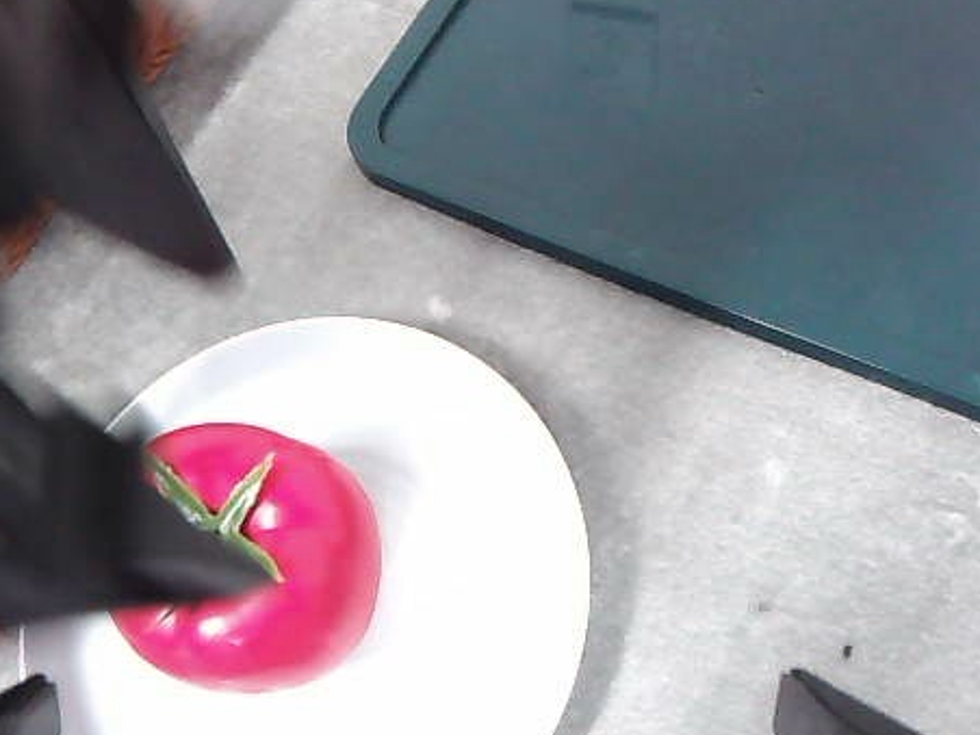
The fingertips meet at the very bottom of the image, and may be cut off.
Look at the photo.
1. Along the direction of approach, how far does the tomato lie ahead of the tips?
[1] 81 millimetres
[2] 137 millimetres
2
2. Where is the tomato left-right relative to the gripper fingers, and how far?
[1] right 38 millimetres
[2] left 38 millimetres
2
